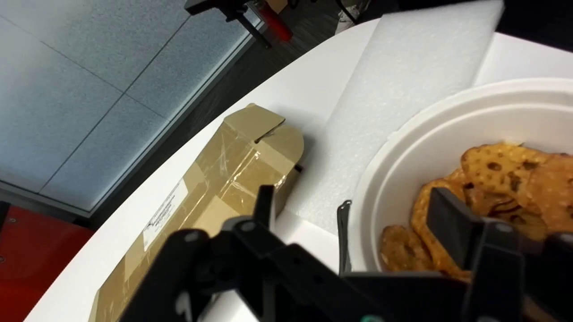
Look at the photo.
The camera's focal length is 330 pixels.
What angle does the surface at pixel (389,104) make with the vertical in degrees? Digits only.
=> 86
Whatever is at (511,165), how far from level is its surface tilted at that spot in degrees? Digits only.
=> 23
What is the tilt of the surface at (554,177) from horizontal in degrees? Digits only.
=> 15
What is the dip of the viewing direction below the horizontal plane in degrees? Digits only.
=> 37
